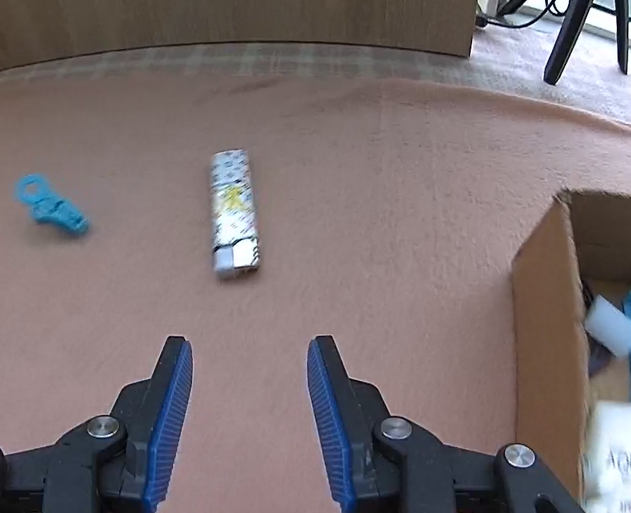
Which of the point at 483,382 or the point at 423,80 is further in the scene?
the point at 423,80

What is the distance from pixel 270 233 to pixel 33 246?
0.505 feet

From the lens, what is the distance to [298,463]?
6.59 inches

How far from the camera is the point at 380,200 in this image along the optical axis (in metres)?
0.24

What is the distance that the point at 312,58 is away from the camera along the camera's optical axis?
314mm

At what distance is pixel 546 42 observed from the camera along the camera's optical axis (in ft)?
1.13

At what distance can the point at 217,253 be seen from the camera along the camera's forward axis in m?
0.21

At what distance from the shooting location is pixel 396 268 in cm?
21.5

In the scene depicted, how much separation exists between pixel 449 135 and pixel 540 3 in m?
0.29

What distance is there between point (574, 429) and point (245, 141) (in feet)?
0.79

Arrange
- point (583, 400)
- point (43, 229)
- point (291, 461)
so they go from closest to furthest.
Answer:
point (583, 400) < point (291, 461) < point (43, 229)

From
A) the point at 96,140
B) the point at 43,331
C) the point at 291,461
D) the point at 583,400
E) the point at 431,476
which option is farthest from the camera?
the point at 96,140

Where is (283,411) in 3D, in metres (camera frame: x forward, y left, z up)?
(0.179, 0.013, -0.070)

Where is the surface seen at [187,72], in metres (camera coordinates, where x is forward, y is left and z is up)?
(0.307, 0.101, 0.151)

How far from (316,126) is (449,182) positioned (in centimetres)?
9.4

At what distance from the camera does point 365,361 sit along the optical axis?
0.628 ft

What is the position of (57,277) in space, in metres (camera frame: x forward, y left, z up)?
(0.211, 0.150, -0.014)

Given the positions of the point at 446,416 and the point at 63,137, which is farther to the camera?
the point at 63,137

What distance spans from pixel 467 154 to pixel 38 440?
0.30 m

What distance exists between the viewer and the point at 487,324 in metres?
0.20

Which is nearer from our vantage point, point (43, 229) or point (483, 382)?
point (483, 382)

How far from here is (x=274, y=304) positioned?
0.21 meters

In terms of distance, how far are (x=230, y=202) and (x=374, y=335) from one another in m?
0.10
